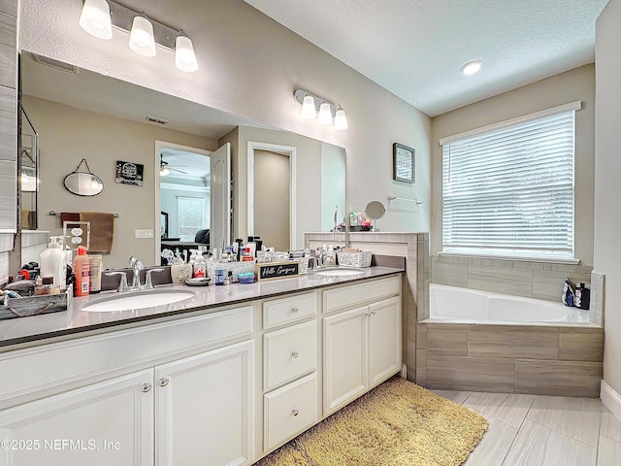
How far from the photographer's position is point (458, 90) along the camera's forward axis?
2963 mm

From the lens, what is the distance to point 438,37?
86.6 inches

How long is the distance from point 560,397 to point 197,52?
312 cm

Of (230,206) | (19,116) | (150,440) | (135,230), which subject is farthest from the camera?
(230,206)

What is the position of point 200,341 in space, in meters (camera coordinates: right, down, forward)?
(-0.42, 0.41, 1.10)

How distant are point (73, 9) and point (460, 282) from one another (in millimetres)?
3656

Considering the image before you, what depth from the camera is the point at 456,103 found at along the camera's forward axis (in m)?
3.22

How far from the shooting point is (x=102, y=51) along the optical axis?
1.38 meters

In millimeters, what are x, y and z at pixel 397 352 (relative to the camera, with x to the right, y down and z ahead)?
(613, 846, 2066)

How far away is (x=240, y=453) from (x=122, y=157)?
57.8 inches

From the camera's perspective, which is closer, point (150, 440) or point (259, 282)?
point (150, 440)

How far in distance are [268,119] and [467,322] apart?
77.5 inches

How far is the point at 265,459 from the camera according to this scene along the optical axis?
4.47 ft

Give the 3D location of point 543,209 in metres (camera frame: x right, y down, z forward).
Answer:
(2.16, -0.22, 2.71)

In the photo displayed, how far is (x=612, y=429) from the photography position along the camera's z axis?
159 centimetres

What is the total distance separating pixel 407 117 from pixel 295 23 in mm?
1652

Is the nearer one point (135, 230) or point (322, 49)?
point (135, 230)

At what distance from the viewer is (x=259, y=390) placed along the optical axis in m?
1.29

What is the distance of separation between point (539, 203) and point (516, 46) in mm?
1373

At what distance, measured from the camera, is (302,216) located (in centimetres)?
226

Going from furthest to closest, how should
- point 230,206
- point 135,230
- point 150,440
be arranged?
point 230,206 → point 135,230 → point 150,440

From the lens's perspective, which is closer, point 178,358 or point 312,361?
point 178,358

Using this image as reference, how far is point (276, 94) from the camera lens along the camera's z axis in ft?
6.84
